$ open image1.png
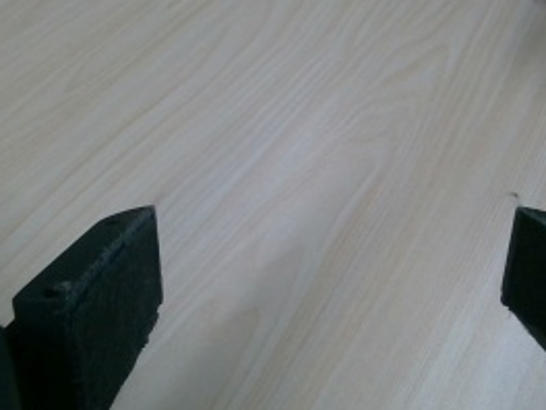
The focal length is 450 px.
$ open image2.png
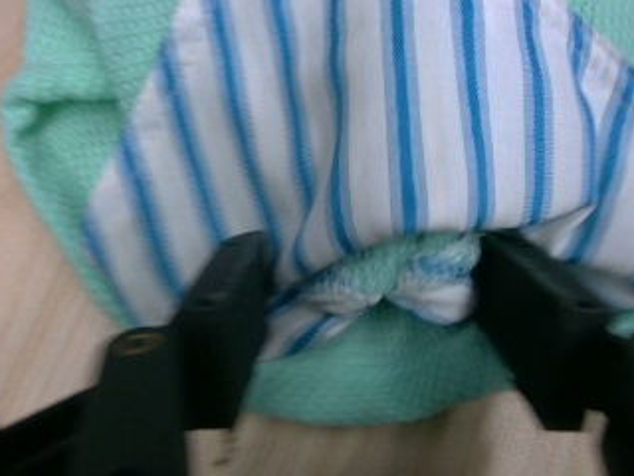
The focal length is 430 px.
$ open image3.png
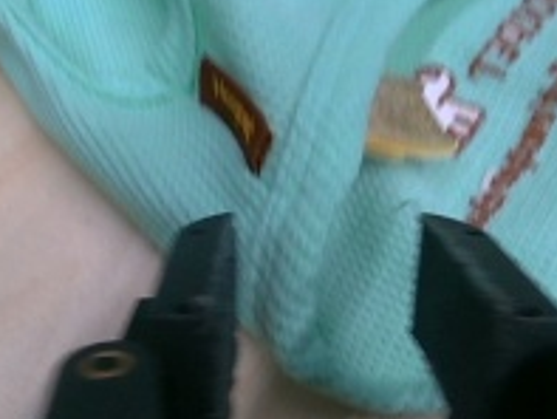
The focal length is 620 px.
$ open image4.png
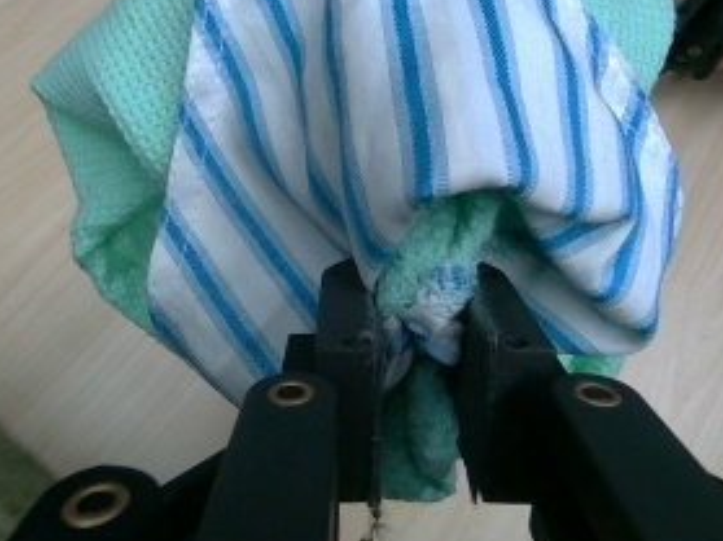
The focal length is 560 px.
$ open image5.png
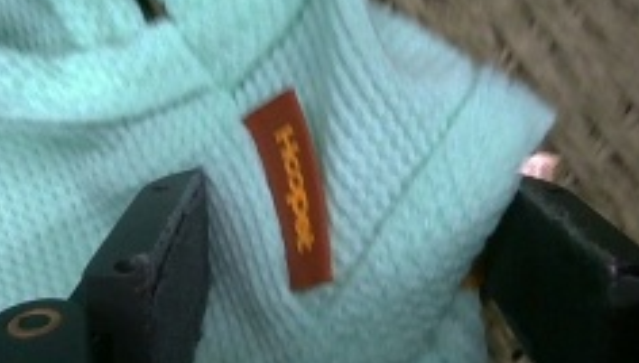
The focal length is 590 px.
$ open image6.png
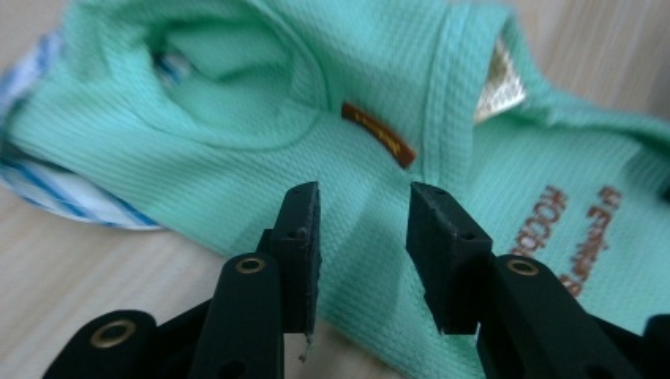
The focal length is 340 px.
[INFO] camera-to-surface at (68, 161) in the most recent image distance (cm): 10.5
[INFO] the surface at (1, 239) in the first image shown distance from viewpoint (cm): 24.6
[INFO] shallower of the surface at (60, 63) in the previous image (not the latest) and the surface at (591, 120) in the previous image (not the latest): surface at (60, 63) in the previous image (not the latest)
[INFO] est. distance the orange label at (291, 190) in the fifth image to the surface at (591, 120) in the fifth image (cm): 6.5
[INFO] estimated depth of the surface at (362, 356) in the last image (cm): 9.6
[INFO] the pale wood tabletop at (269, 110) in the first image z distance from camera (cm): 29.2
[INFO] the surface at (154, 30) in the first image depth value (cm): 32.3
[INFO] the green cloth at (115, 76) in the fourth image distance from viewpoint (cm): 10.0
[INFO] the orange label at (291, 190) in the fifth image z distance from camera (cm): 9.1
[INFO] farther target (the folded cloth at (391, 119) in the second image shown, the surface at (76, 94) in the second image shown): surface at (76, 94) in the second image shown
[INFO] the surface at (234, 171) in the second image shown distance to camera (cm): 9.5
